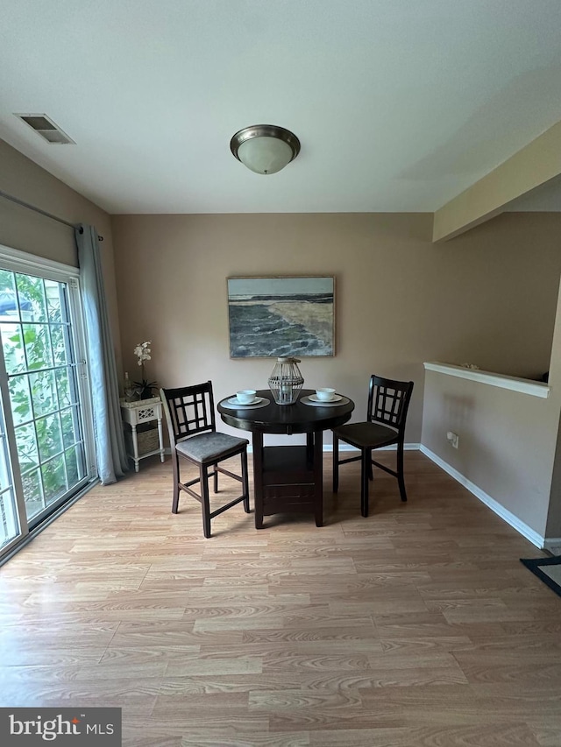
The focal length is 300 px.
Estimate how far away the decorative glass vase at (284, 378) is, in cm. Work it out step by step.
Endpoints: (286, 357), (286, 405)
Real size ≈ 37.1 cm
Size in the image = 405 − 357 = 48 px
Distance from the camera = focal length × real size ÷ size in the image = 300 × 37.1 ÷ 48 = 231.9 cm
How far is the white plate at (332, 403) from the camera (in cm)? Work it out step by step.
Endpoints: (300, 400), (350, 401)
Real size ≈ 36.8 cm
Size in the image = √((350 − 300)² + (401 − 400)²) = 50 px
Distance from the camera = focal length × real size ÷ size in the image = 300 × 36.8 ÷ 50 = 220.8 cm
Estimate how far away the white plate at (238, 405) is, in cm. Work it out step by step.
Endpoints: (226, 403), (269, 401)
Real size ≈ 32.2 cm
Size in the image = √((269 − 226)² + (403 − 401)²) = 43 px
Distance from the camera = focal length × real size ÷ size in the image = 300 × 32.2 ÷ 43 = 224.7 cm
